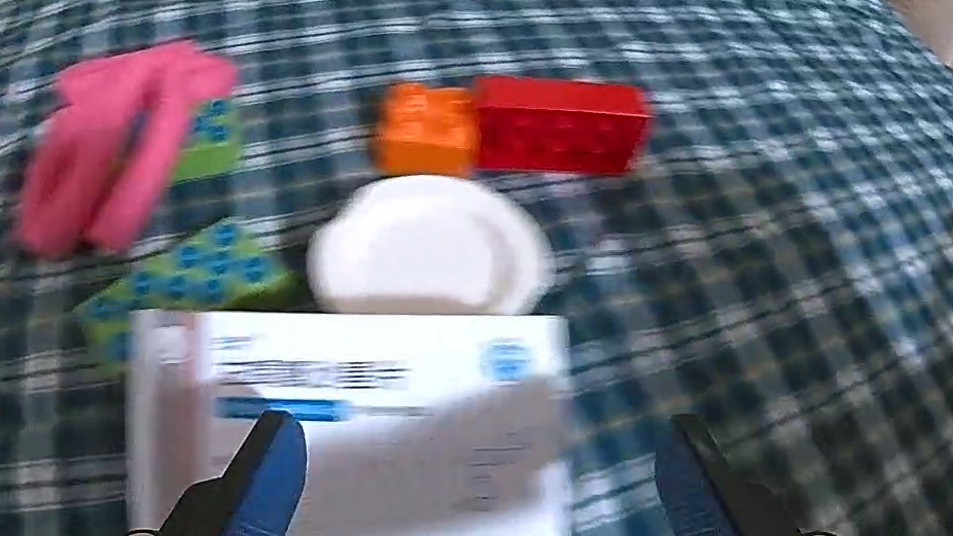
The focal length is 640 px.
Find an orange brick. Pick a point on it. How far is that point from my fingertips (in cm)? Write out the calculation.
Where the fingertips would meet: at (475, 419), depth ≈ 13.1 cm
Orange brick: at (425, 130), depth ≈ 21.9 cm
Forward = object depth - fingertip depth = 21.9 - 13.1 = 8.8 cm
Right of the fingertips ≈ -1.8 cm
Down from the fingertips ≈ -7.8 cm
Total distance = √(forward² + right² + down²) = √(8.8² + (-1.8)² + (-7.8)²) = 11.9 cm
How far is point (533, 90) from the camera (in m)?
0.23
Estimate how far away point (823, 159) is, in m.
0.27
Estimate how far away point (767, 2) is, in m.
0.38
